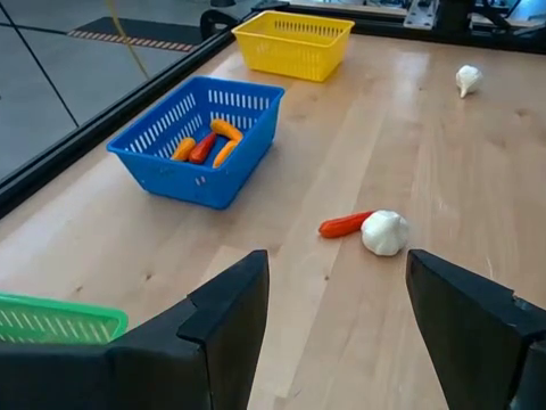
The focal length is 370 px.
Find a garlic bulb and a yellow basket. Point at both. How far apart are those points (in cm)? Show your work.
Garlic bulb: pixel (386, 228), depth ≈ 28.6 cm
Yellow basket: pixel (292, 44), depth ≈ 49.7 cm
Gap across the image ≈ 24.9 cm
Depth gap = 49.7 − 28.6 = 21.1 cm
Distance = √(gap across the image² + depth gap²) = √(24.9² + 21.1²) = 32.6 cm
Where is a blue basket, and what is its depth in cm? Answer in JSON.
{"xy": [208, 98], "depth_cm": 41.9}
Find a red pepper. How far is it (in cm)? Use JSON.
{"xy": [204, 147], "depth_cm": 39.1}
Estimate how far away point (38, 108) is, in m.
2.200
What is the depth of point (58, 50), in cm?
284.1
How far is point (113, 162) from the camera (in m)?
0.392
